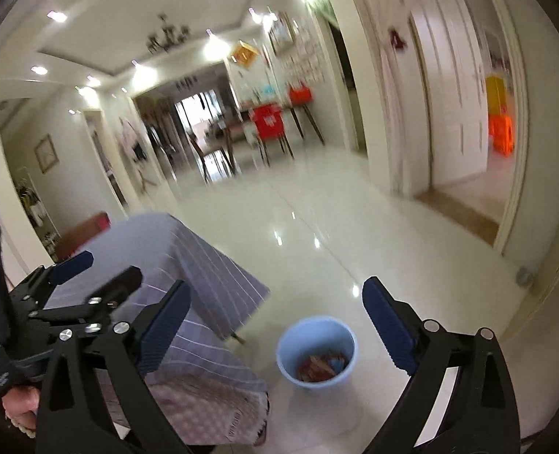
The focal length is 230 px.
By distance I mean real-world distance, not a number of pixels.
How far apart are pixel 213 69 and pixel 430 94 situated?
15.957 feet

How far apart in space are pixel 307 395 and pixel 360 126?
3056 mm

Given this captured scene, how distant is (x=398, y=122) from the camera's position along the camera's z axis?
131.1cm

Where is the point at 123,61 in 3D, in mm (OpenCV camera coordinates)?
(-3067, -3222, 2698)

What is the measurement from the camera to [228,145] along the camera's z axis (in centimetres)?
311.2

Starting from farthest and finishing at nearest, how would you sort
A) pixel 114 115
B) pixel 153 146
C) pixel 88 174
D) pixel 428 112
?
pixel 153 146 > pixel 114 115 > pixel 88 174 > pixel 428 112

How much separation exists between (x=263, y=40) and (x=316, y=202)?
3.984 m

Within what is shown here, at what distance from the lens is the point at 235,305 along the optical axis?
1.918ft

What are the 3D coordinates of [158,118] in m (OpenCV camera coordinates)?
(-2.963, -2.641, 4.483)

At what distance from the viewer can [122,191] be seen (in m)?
3.872

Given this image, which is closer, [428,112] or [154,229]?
[154,229]

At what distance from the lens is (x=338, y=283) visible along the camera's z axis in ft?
3.791

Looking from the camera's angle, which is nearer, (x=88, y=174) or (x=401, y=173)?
(x=401, y=173)

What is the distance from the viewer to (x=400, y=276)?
1057 millimetres

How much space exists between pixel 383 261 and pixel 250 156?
3.370m

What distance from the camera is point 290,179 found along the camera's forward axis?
2.570 meters

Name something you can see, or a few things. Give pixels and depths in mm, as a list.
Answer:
- light blue bucket [316, 353]: 760 mm

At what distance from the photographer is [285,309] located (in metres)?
1.107
